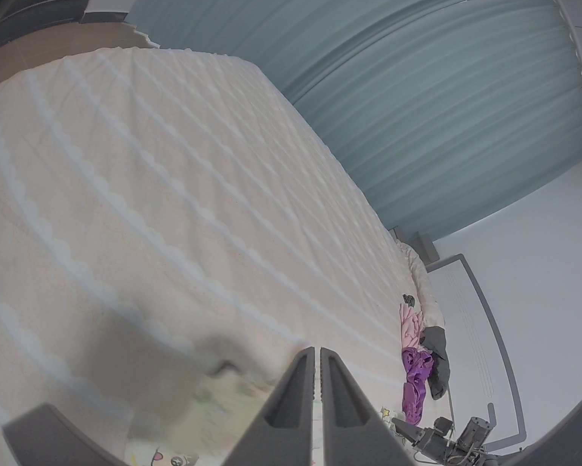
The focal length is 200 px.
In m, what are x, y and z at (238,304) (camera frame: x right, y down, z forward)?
(-0.066, 0.086, 0.230)

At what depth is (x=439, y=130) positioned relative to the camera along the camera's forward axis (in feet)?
3.379

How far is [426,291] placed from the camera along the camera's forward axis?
1030 millimetres

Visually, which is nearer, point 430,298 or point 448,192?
point 430,298

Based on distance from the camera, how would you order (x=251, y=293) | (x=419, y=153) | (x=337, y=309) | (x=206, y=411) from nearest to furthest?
(x=206, y=411)
(x=251, y=293)
(x=337, y=309)
(x=419, y=153)

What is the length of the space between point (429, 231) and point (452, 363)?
1.200 meters

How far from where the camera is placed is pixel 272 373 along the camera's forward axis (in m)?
0.206

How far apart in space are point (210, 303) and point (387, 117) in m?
1.405

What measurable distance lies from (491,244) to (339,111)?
1631 millimetres

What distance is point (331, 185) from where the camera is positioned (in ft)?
2.441

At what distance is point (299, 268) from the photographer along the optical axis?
352 millimetres

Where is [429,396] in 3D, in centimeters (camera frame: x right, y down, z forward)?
(58.2, 70.6, 53.9)

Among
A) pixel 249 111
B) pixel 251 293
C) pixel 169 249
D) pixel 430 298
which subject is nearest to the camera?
pixel 169 249

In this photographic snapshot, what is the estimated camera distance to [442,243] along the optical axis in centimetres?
154.6

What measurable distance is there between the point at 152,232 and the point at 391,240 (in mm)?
1274

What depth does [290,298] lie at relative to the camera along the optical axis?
29.8 centimetres

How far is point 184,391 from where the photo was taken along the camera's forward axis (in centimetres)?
13.5

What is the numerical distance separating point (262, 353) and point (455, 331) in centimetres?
150.7

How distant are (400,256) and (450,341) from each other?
2.412 feet

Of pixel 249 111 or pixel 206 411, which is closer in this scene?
pixel 206 411

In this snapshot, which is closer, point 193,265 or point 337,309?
point 193,265

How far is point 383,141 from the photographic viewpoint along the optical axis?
3.899 feet

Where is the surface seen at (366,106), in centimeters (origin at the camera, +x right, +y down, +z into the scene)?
(45.6, -82.0, 107.9)
